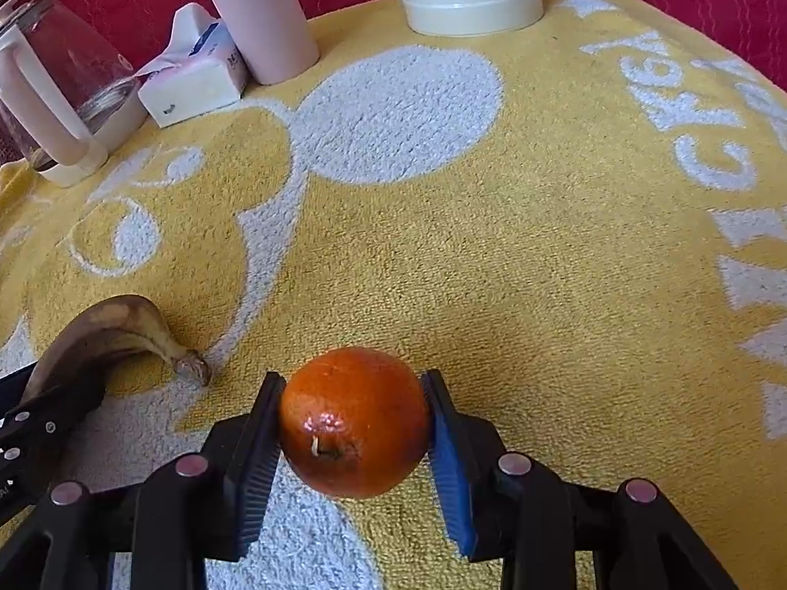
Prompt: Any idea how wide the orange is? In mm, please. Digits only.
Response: 37

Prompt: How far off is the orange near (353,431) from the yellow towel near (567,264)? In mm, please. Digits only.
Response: 105

